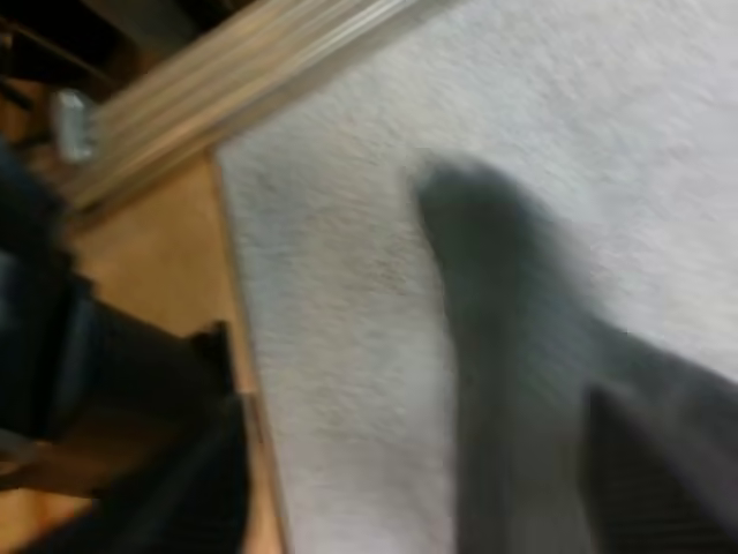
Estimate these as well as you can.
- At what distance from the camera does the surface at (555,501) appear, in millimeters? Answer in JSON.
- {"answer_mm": 266}
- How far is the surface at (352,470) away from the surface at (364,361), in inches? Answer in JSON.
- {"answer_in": 1.9}
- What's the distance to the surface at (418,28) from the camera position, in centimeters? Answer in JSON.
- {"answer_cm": 39.8}
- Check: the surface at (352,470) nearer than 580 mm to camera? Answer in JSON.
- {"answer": true}
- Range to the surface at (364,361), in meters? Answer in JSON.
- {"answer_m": 0.328}
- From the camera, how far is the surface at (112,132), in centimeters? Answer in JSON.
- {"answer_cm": 47.3}
